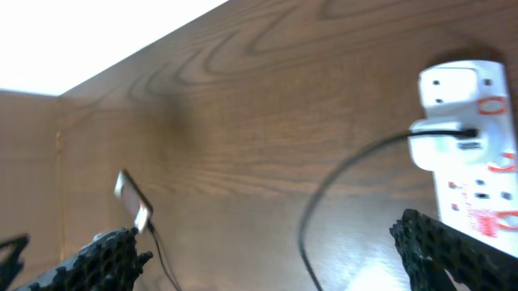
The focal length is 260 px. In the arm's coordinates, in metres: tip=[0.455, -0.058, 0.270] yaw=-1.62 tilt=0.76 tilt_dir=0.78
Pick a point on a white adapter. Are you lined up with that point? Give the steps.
White adapter: pixel (463, 86)
Where the gripper would land if it went straight down: (386, 183)
Error right in the picture ≈ 0.077 m
Error up in the picture ≈ 0.102 m
Picture right, in the arm's axes = (cos(yaw), sin(yaw)) = (cos(-1.62), sin(-1.62)) = (-0.049, -0.999)
Picture up, in the arm's axes = (-sin(yaw), cos(yaw)) = (0.999, -0.049)
Move = error right × picture right + error up × picture up = 0.077 × (-0.049, -0.999) + 0.102 × (0.999, -0.049) = (0.098, -0.082) m
Target = tip + move = (0.455, -0.058) + (0.098, -0.082) = (0.553, -0.140) m
Distance to move = √(0.098² + (-0.082)²) = 0.128 m
Lined up (within 0.02 m)? 0.128 ≥ 0.02, so no
